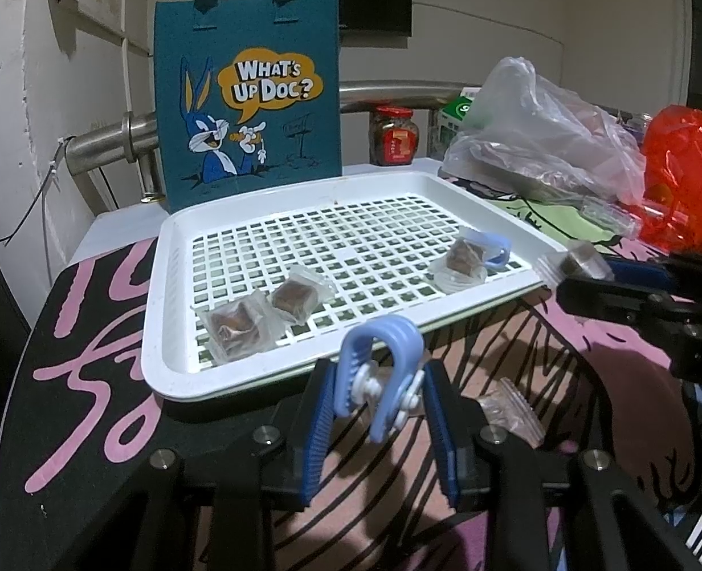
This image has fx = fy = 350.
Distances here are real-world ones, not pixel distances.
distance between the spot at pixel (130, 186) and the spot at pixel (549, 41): 2465 mm
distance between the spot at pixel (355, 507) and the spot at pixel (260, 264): 206 mm
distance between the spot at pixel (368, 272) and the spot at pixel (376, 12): 1578 mm
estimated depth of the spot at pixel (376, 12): 1246 mm
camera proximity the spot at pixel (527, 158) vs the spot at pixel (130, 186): the spot at pixel (527, 158)
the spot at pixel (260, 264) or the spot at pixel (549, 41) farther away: the spot at pixel (549, 41)
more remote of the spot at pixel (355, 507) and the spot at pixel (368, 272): the spot at pixel (368, 272)
